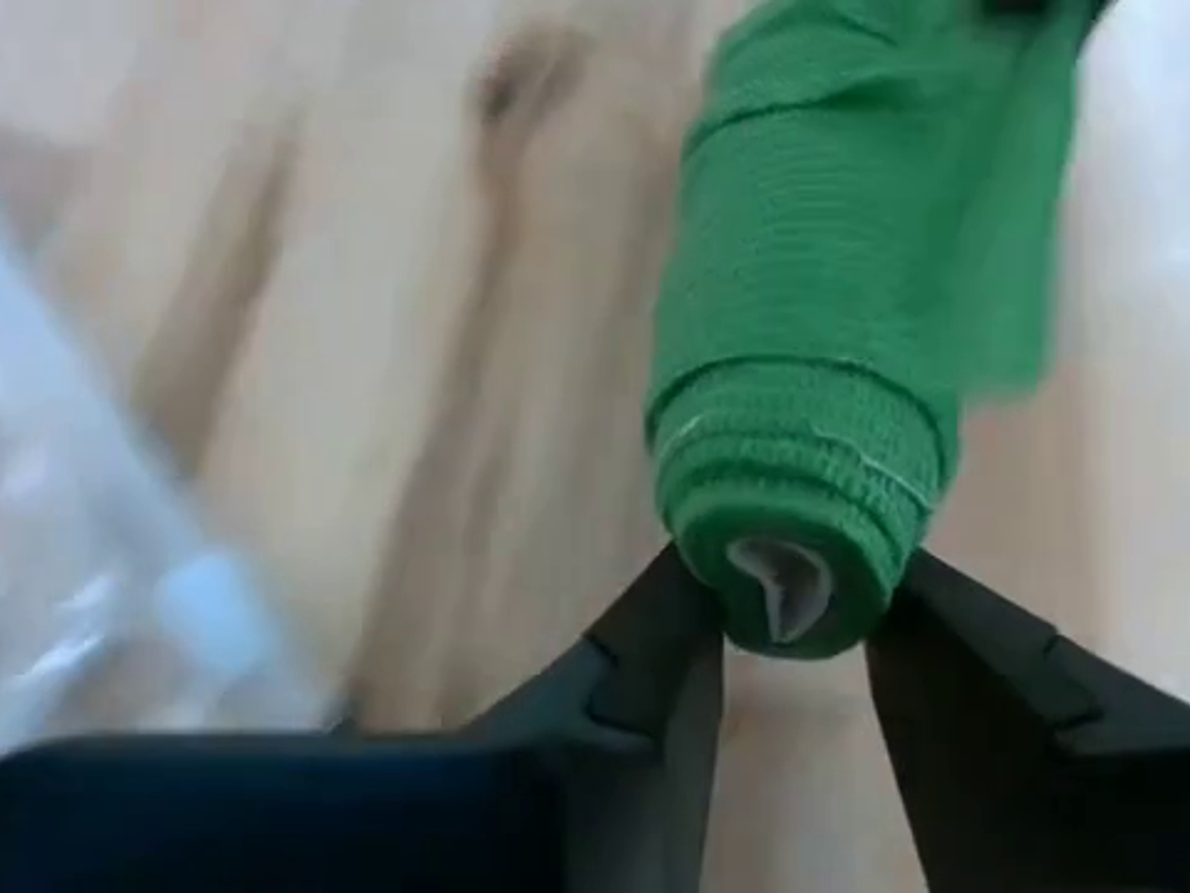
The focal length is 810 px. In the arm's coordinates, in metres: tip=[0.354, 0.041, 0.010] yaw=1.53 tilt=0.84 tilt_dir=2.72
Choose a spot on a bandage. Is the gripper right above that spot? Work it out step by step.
Bandage: pixel (831, 323)
Spot straight below the gripper: (793, 578)
Gap right in the image ≈ -0.013 m, ignoring height (the point only appears right of the landing spot because of the viewpoint)
Gap up in the image ≈ 0.018 m
Image right, in the arm's axes = (cos(yaw), sin(yaw)) = (cos(1.53), sin(1.53)) = (0.041, 0.999)
Image up, in the arm's axes = (-sin(yaw), cos(yaw)) = (-0.999, 0.041)
Move = gap right × image right + gap up × image up = -0.013 × (0.041, 0.999) + 0.018 × (-0.999, 0.041) = (-0.019, -0.012) m
Target = tip + move = (0.354, 0.041) + (-0.019, -0.012) = (0.335, 0.029) m
Distance to move = √((-0.019)² + (-0.012)²) = 0.022 m
Lined up (within 0.02 m)? 0.022 ≥ 0.02, so no
